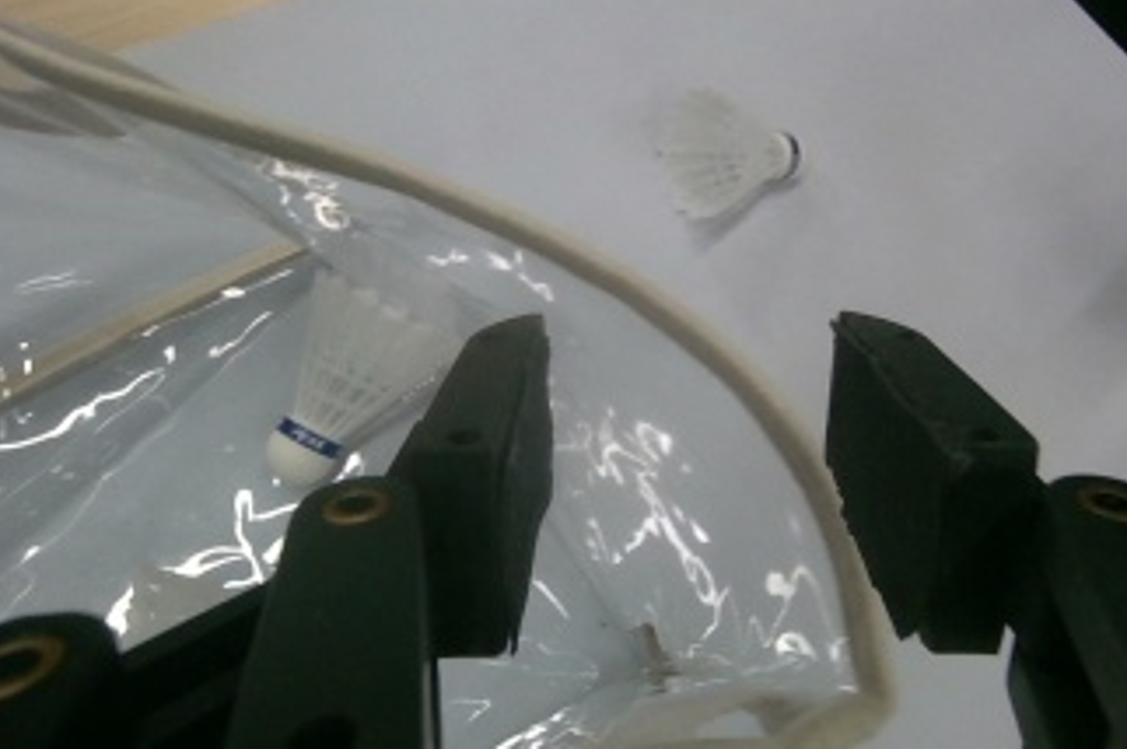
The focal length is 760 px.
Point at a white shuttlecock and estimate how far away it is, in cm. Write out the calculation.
Location: (733, 159)
Opposite edges: (710, 93), (745, 200)
Size in pixels = √((745 - 710)² + (200 - 93)²) = 113 px
True size ≈ 5.8 cm
Distance from the camera = focal length · true size / size in pixels = 760 · 5.8 / 113 = 39.0 cm
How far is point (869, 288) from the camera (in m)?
0.417
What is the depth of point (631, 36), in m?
0.434
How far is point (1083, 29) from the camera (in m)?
0.554
